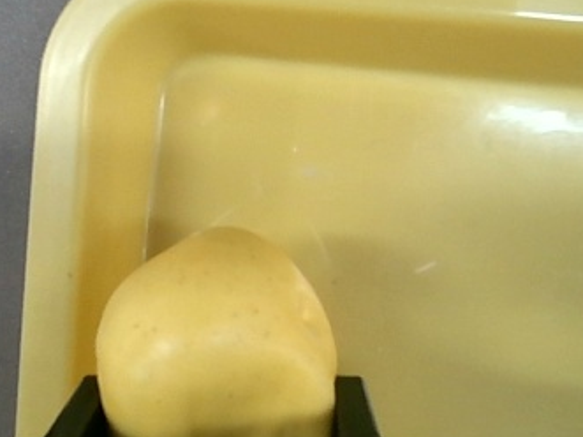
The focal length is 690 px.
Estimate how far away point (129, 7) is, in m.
0.175
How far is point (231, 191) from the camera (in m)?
0.198
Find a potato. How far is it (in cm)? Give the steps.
Pixel: (215, 344)
Opposite edges: (106, 413), (332, 413)
Size in the image = 332 − 106 = 226 px
Actual size ≈ 4.2 cm
Depth = focal length × actual size / size in the image = 690 × 4.2 / 226 = 12.8 cm
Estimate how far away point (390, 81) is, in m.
0.191
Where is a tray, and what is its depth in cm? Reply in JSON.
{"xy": [539, 180], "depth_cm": 18.7}
